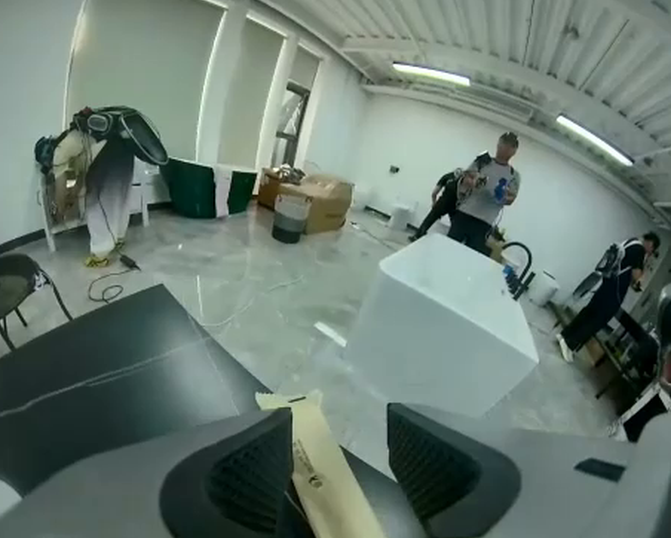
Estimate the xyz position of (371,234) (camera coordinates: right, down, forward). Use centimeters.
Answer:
(55.6, -54.3, 342.9)

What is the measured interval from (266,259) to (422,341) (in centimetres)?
146.6

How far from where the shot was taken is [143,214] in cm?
182.0

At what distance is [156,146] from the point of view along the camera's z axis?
122.5cm

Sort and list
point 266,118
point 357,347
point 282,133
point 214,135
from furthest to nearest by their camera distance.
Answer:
1. point 282,133
2. point 266,118
3. point 214,135
4. point 357,347

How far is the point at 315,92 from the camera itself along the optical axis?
3.429 metres

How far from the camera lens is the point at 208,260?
165.3 cm

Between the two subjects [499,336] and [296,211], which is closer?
[499,336]

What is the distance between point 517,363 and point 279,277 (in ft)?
5.143

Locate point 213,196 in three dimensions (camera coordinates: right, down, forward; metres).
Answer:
(-1.305, -0.797, 2.228)

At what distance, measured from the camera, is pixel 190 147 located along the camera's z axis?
8.043 feet

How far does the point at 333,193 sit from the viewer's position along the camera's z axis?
2.738m

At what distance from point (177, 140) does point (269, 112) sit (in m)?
1.437

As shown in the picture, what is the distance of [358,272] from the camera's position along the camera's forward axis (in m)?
2.157

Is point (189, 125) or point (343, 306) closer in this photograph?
point (343, 306)

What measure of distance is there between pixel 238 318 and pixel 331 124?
13.623 feet

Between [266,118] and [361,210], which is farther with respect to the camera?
[361,210]

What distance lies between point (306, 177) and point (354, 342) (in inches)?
100.00

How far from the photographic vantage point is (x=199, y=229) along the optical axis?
2.075 m

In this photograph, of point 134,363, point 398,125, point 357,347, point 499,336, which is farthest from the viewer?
point 398,125

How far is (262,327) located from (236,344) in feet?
0.613

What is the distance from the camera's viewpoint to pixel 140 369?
137 millimetres

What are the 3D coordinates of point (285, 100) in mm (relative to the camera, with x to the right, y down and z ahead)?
(-824, -2839, 3327)
